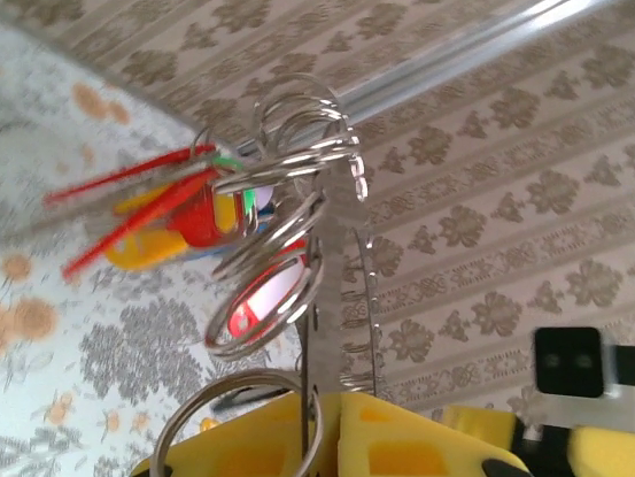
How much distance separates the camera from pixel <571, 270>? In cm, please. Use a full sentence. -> The estimated depth of pixel <571, 270> from the camera is 63.3 cm.
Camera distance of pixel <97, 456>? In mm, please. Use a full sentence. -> The z-distance from the camera to pixel <97, 456> is 317 mm.
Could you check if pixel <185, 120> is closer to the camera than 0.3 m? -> No
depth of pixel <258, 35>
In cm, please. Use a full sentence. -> From the lens, pixel <258, 35> is about 56.3 cm away.
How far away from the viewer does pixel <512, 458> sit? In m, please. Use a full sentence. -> Pixel <512, 458> sits 0.063 m from the camera.
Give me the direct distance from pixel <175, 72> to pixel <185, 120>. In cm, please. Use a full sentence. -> Taking depth into account, pixel <175, 72> and pixel <185, 120> are 8.2 cm apart.
